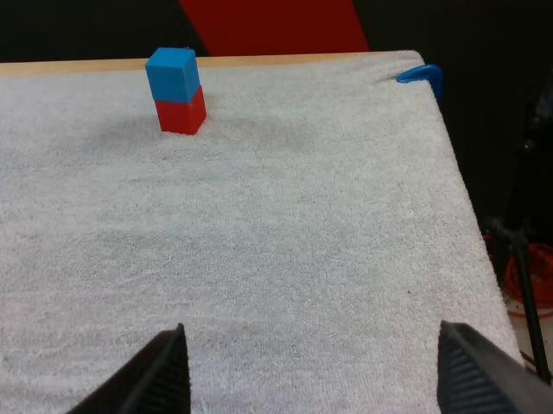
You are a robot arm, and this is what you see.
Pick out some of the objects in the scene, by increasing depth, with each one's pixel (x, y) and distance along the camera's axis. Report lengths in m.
1. white towel: [311, 245], 0.444 m
2. blue cube: [172, 73], 0.524 m
3. red cube: [173, 116], 0.560 m
4. blue plastic clamp: [431, 72], 0.634 m
5. black metal stand: [537, 146], 0.857 m

